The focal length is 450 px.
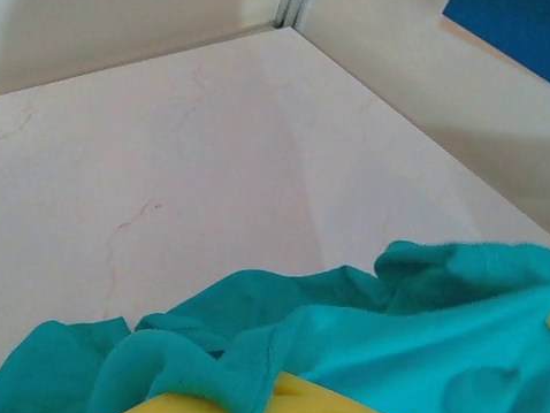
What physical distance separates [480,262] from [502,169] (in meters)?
0.519

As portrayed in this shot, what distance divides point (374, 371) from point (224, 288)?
0.276 m

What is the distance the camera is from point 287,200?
50.8 cm

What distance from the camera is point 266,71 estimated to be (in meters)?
0.666

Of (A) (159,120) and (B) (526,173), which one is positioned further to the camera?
(B) (526,173)

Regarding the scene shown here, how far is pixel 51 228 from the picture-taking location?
402 mm

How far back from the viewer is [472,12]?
0.613 m

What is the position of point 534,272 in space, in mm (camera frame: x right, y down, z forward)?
(109, 28, 197)

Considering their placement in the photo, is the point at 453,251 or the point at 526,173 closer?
the point at 453,251

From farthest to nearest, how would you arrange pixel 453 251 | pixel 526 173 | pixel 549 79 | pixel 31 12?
pixel 526 173
pixel 549 79
pixel 31 12
pixel 453 251

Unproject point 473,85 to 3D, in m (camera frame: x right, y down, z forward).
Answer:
(0.271, -0.166, 0.646)

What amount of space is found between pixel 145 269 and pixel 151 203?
3.13 inches

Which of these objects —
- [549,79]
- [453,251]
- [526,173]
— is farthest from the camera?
[526,173]

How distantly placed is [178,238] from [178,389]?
0.367 m

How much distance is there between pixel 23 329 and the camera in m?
0.338

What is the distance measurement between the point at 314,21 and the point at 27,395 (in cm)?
70.0

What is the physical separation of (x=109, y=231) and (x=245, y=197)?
14.9cm

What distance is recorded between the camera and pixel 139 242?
16.55 inches

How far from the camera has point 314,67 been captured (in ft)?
2.322

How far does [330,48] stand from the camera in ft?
2.560

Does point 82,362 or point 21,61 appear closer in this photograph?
point 82,362

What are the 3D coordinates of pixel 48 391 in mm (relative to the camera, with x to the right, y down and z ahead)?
(-158, 130, 300)

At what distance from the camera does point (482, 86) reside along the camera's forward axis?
639 mm
